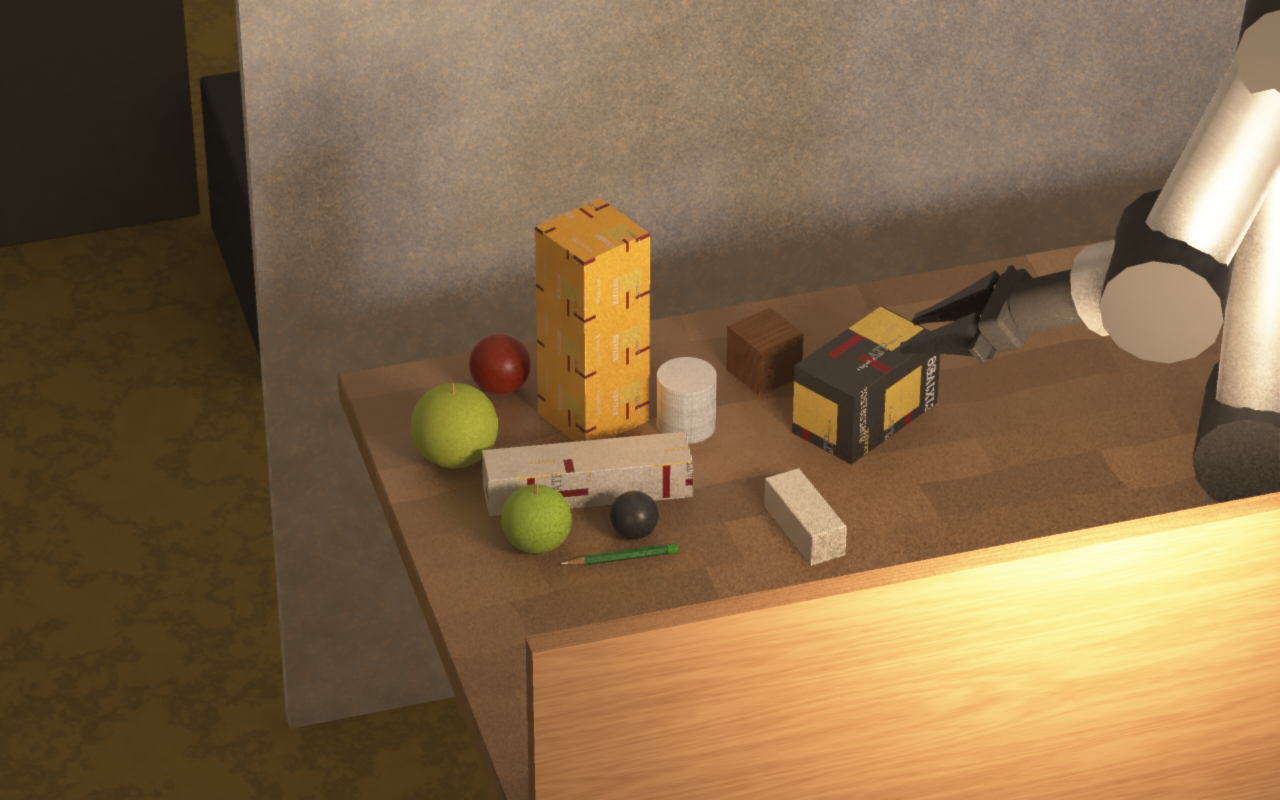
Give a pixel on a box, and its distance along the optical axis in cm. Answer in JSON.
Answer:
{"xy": [593, 322], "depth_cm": 341.5}

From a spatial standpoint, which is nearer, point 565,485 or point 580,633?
point 580,633

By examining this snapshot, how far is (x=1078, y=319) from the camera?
10.210ft

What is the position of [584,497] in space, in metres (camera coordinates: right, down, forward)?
(-0.049, 0.086, 3.423)

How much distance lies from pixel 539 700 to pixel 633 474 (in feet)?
1.82

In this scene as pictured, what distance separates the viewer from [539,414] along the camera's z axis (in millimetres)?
3537

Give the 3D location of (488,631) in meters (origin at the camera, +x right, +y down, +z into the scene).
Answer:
(-0.129, 0.197, 3.297)

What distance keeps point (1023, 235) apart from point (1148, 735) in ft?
3.79

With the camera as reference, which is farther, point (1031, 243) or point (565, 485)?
point (1031, 243)

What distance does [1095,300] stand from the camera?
3.07m

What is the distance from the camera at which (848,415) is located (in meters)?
3.45

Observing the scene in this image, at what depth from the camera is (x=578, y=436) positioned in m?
3.49

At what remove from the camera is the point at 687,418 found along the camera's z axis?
3.49 meters

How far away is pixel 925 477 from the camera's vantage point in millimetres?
3466

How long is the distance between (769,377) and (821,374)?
10.7 centimetres

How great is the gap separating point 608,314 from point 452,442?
17.9cm

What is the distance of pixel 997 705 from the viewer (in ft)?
9.95
